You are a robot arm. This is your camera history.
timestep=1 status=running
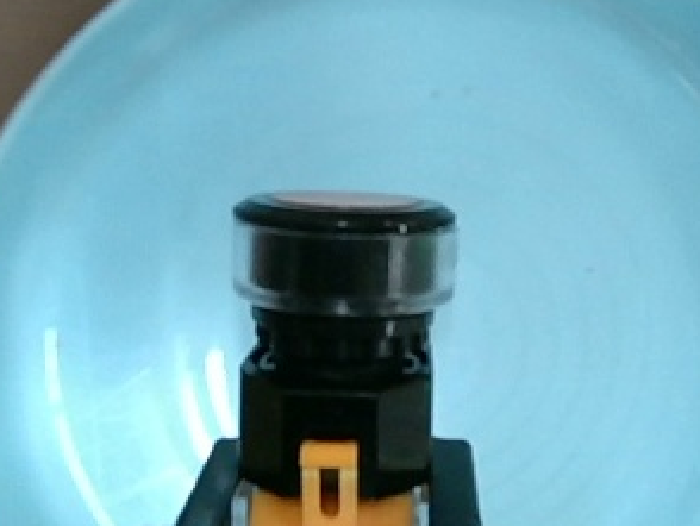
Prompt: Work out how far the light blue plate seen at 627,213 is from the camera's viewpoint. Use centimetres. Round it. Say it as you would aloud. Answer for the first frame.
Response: Nineteen centimetres

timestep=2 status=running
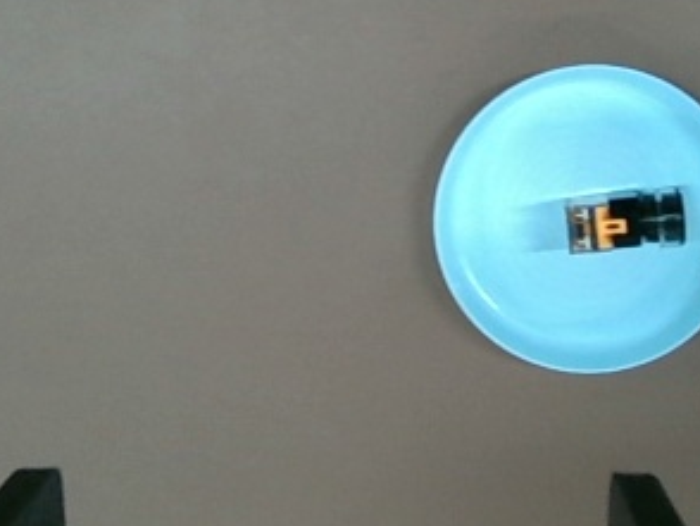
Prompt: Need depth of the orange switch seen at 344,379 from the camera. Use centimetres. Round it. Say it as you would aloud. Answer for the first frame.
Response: Thirteen centimetres

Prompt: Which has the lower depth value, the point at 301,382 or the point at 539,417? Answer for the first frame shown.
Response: The point at 301,382

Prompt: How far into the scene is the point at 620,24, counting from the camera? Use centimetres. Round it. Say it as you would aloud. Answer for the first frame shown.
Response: Eighteen centimetres

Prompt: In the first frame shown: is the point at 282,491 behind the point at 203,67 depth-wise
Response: Nope

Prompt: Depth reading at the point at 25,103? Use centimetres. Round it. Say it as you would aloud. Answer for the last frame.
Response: Fifty-eight centimetres

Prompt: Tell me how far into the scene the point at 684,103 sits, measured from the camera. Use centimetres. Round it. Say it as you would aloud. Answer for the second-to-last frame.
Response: Eighteen centimetres

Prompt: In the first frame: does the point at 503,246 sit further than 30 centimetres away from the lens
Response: Nope

